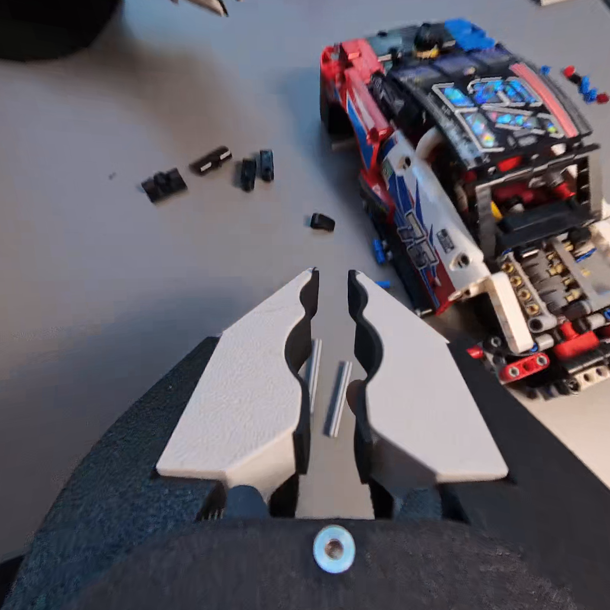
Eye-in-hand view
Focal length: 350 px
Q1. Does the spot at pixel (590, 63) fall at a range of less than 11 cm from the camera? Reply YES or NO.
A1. NO

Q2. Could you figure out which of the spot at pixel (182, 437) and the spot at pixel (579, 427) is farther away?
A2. the spot at pixel (579, 427)

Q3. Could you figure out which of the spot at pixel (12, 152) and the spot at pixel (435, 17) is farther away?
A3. the spot at pixel (435, 17)

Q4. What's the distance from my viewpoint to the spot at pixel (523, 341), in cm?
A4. 15.4 cm

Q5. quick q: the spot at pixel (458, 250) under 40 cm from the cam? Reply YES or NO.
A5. YES

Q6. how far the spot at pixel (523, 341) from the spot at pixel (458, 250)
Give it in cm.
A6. 5.2 cm

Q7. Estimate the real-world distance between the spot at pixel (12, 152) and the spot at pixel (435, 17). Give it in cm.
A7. 34.6 cm

